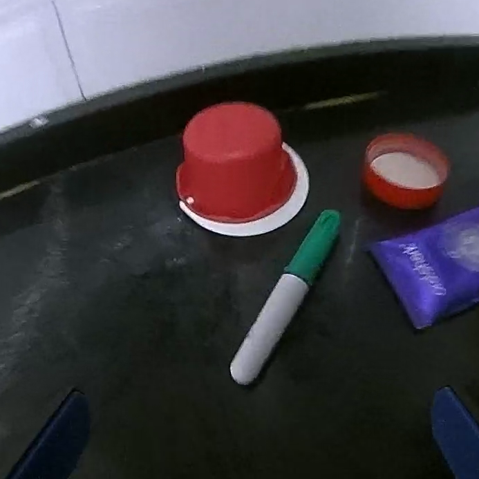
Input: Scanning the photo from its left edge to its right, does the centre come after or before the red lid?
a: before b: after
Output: a
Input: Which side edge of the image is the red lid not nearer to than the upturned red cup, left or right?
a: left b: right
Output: a
